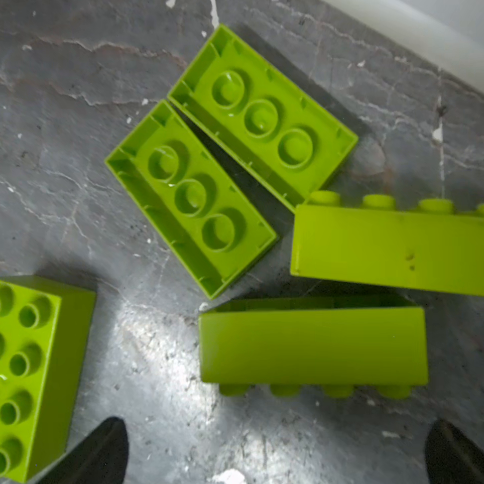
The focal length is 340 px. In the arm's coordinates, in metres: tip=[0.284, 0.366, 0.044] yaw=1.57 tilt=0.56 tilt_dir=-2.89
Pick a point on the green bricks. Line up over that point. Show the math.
Green bricks: at (313, 345)
Where the gripper would land: (290, 393)
Offset right in the image ≈ 0.010 m
Offset up in the image ≈ 0.024 m
Image right, in the arm's axes = (cos(yaw), sin(yaw)) = (cos(1.57), sin(1.57)) = (0.001, 1.000)
Image up, in the arm's axes = (-sin(yaw), cos(yaw)) = (-1.000, 0.001)
Move = offset right × image right + offset up × image up = 0.010 × (0.001, 1.000) + 0.024 × (-1.000, 0.001) = (-0.024, 0.010) m
Goal = tip + move = (0.284, 0.366) + (-0.024, 0.010) = (0.260, 0.376) m
Length of the move = √((-0.024)² + 0.010²) = 0.026 m
Lined up to begin with (within 0.02 m)? 0.026 ≥ 0.02, so no
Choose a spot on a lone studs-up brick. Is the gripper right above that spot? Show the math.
Lone studs-up brick: at (23, 378)
Where the gripper would land: (290, 393)
Offset right in the image ≈ -0.094 m
Offset up in the image ≈ 0.007 m
Image right, in the arm's axes = (cos(yaw), sin(yaw)) = (cos(1.57), sin(1.57)) = (0.001, 1.000)
Image up, in the arm's axes = (-sin(yaw), cos(yaw)) = (-1.000, 0.001)
Move = offset right × image right + offset up × image up = -0.094 × (0.001, 1.000) + 0.007 × (-1.000, 0.001) = (-0.007, -0.094) m
Goal = tip + move = (0.284, 0.366) + (-0.007, -0.094) = (0.277, 0.272) m
Length of the move = √((-0.007)² + (-0.094)²) = 0.094 m
Lined up (within 0.02 m)? 0.094 ≥ 0.02, so no
